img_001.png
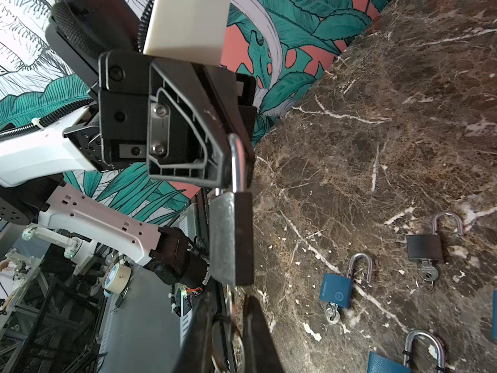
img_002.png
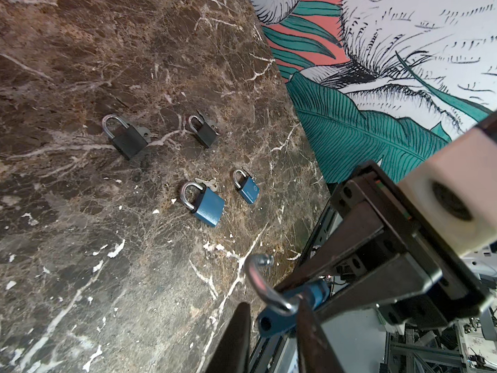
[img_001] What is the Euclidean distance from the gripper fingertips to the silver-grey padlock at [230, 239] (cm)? 3.3 centimeters
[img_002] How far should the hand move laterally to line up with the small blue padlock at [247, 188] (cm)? 3.7 centimeters left
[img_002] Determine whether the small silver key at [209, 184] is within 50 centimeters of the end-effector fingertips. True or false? True
